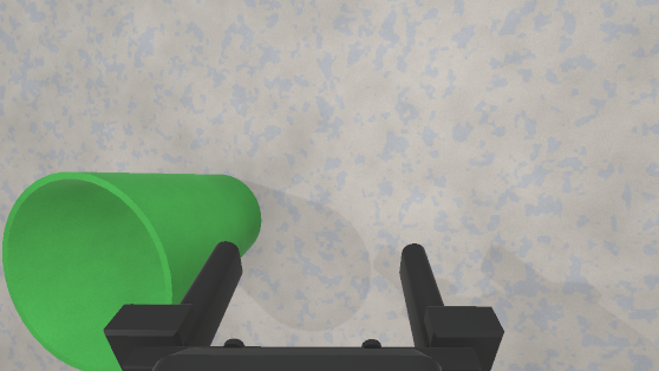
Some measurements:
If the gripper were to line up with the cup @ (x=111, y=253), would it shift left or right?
left
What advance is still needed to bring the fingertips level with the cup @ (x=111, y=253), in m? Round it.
0.04m
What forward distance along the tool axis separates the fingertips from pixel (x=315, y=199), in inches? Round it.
3in
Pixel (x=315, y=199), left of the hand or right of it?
left
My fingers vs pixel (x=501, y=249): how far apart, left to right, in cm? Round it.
right 10cm
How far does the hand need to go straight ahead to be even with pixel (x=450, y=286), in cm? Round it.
4cm
